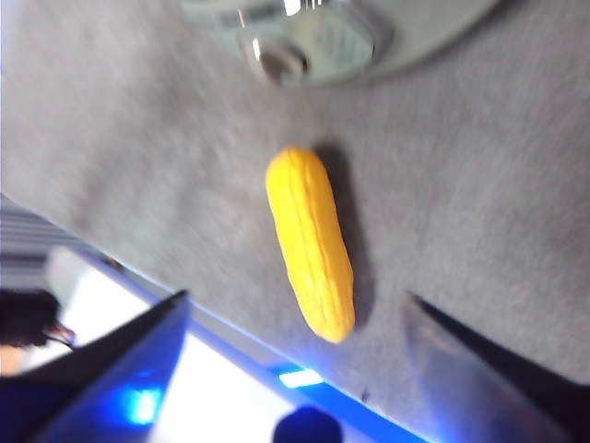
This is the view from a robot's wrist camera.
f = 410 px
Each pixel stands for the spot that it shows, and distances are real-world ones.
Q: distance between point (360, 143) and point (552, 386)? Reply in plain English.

About 0.247 m.

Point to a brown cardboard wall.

I can't answer that: there isn't a brown cardboard wall in the photo.

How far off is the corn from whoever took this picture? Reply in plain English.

The corn sits about 0.271 m away.

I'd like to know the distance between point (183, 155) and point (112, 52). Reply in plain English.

Estimated: 0.204 m.

